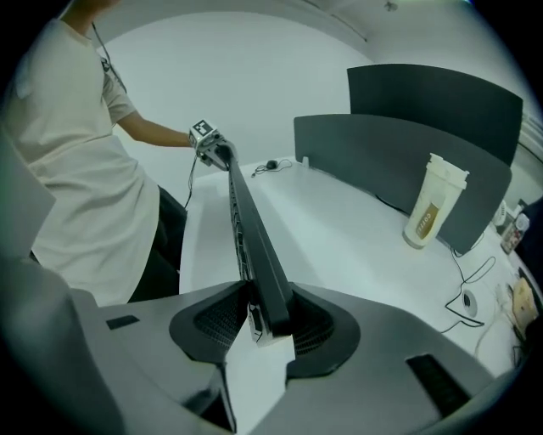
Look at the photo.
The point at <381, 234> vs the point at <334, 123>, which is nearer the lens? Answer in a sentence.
Of the two, the point at <381, 234> and the point at <334, 123>, the one nearest the camera is the point at <381, 234>.

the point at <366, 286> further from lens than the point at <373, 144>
No

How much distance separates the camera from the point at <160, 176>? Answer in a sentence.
The scene depth at the point at <160, 176> is 27.5 inches.

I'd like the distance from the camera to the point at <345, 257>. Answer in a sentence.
The camera sees the point at <345, 257> at a depth of 8.8 inches.

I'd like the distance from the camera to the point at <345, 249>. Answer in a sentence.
From where the picture was taken, the point at <345, 249> is about 9.4 inches away.

